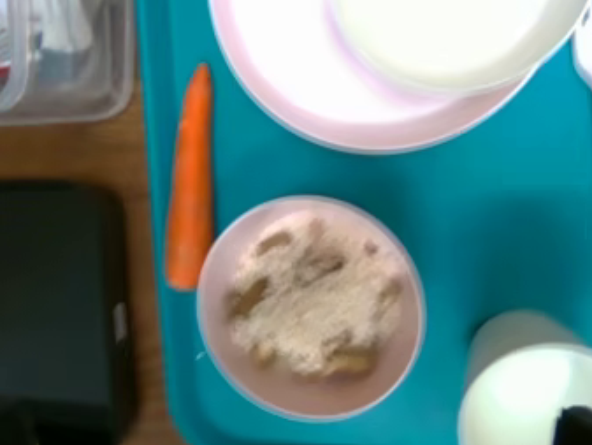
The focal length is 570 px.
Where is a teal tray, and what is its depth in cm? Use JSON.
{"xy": [485, 199], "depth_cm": 31.1}
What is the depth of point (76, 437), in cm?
39.1
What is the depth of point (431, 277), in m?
0.324
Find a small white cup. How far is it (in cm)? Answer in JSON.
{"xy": [540, 373], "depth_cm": 24.1}
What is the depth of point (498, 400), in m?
0.248
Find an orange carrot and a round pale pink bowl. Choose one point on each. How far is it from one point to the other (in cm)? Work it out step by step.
Orange carrot: pixel (192, 196), depth ≈ 32.7 cm
Round pale pink bowl: pixel (332, 400), depth ≈ 31.0 cm
Gap across the image ≈ 13.7 cm
Depth gap = 32.7 - 31.0 = 1.7 cm
Total distance = √(gap across the image² + depth gap²) = √(13.7² + 1.7²) = 13.8 cm
